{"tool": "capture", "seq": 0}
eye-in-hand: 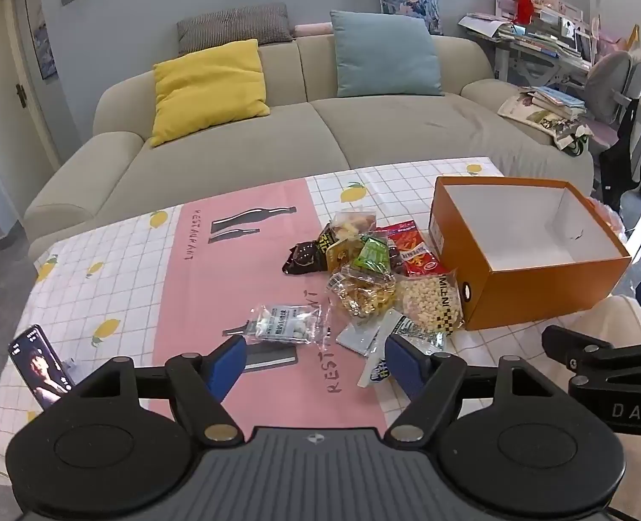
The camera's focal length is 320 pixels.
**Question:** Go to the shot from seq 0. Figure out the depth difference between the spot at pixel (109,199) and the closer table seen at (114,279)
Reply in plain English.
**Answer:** Roughly 25.8 cm farther from the camera.

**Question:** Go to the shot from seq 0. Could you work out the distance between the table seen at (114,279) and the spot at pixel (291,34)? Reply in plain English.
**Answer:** ~126.1 cm

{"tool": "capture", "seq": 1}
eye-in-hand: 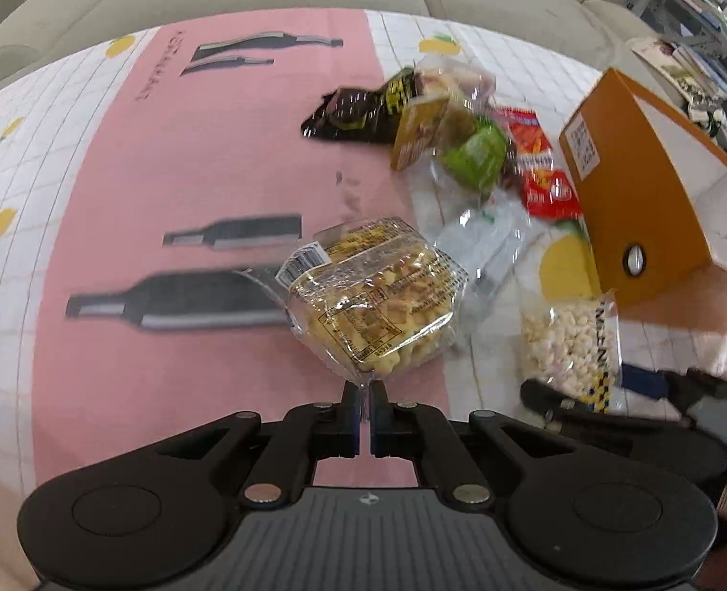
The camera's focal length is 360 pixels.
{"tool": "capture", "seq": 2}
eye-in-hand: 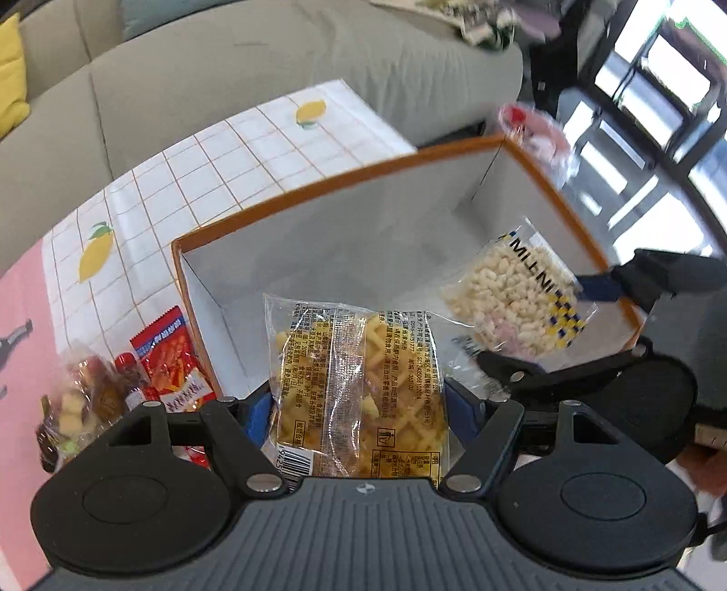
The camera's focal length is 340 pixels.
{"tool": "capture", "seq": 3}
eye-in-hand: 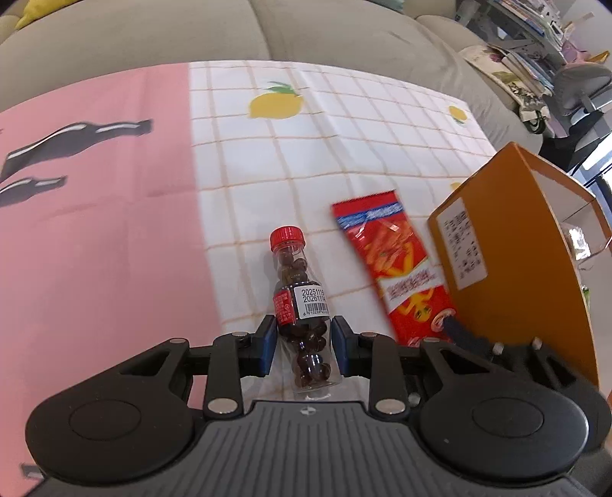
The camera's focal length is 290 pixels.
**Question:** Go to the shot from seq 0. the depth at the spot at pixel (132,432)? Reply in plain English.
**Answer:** It's roughly 5.4 cm from the lens.

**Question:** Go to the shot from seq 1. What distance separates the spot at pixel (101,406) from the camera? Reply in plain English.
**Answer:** Close to 17.1 cm.

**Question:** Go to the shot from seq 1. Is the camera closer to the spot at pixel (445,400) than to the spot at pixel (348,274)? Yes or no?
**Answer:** No.

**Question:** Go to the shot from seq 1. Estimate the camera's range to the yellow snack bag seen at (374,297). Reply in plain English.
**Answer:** Roughly 15.6 cm from the viewpoint.

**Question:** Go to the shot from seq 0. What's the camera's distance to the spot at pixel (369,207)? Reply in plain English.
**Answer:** Around 60.2 cm.

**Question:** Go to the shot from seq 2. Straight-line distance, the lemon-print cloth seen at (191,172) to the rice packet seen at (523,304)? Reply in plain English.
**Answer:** Looks like 37.7 cm.

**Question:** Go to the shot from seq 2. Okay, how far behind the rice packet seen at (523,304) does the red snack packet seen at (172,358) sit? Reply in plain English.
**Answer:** By about 7.1 cm.

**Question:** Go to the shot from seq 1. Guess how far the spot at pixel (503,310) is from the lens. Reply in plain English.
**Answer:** Roughly 23.3 cm from the viewpoint.

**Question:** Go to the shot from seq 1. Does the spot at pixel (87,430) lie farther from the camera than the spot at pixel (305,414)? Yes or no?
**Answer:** Yes.

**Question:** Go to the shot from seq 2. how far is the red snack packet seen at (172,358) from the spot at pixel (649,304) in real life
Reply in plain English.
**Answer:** Approximately 34.1 cm.

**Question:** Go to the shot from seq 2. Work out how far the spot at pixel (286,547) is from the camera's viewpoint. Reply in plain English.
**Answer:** Close to 4.3 cm.

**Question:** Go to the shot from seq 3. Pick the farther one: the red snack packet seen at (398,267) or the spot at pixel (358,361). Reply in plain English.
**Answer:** The red snack packet seen at (398,267).

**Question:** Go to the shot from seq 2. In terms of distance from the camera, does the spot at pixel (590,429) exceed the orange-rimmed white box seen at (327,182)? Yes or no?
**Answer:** No.

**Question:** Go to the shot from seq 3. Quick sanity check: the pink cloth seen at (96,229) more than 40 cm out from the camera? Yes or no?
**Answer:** No.

